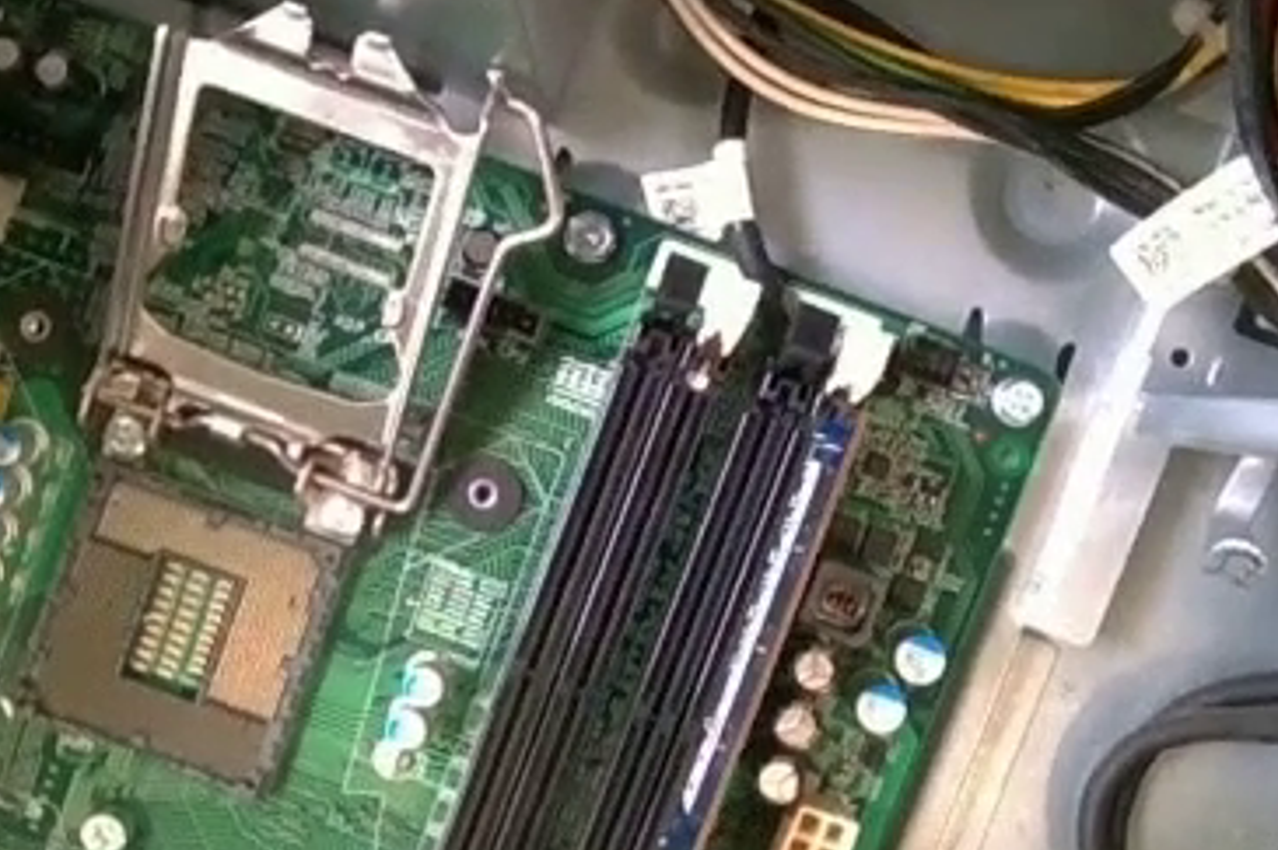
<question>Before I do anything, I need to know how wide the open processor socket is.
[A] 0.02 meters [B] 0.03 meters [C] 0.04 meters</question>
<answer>C</answer>
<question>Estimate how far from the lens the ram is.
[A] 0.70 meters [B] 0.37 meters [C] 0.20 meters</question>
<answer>C</answer>
